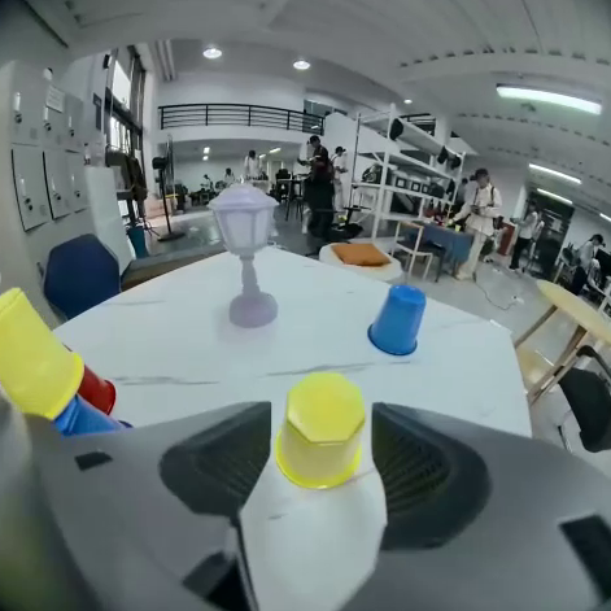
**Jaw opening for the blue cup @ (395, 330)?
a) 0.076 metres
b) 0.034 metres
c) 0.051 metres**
c

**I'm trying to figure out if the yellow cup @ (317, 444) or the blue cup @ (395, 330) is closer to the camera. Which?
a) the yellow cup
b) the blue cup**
a

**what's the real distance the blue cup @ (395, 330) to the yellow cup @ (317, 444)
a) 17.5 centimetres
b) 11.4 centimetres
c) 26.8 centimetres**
a

